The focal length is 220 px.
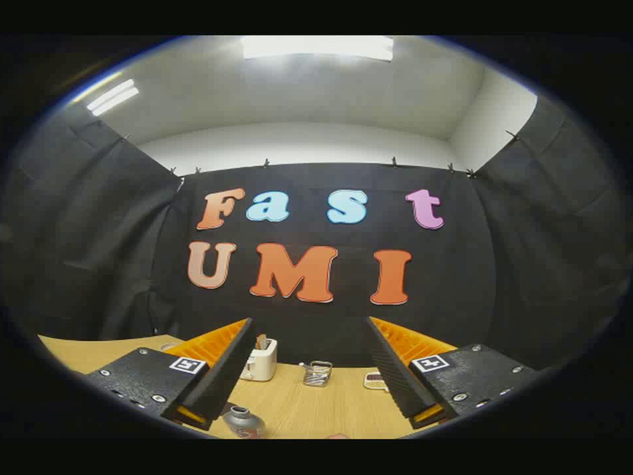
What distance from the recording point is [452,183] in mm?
1025

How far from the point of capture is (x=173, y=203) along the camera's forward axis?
110.5 centimetres

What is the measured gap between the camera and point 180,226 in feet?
3.48

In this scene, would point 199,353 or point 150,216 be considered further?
point 150,216

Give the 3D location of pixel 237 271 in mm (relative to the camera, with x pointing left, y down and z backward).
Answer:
(375, 183, -959)

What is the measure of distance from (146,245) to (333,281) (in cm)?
102.5

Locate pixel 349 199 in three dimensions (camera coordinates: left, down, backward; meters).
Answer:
(-0.163, -0.212, -1.029)

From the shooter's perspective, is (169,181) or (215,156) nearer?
(169,181)

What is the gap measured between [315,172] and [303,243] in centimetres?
44.9

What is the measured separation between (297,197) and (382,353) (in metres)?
1.01

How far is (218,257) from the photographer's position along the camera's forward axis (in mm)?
990

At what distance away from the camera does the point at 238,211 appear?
1.06 metres

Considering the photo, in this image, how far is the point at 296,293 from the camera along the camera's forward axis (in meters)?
0.90

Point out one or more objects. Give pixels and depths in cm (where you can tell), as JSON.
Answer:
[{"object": "white toaster", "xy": [260, 360], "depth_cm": 57.9}, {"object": "small round coaster", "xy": [376, 380]}, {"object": "wooden table", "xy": [324, 410]}, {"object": "clear glass cup", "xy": [316, 373]}, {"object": "bottle", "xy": [243, 421]}]

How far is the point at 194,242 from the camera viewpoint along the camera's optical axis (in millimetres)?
1030

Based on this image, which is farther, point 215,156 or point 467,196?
point 215,156

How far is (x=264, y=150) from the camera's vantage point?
1534mm

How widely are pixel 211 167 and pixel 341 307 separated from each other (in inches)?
58.62
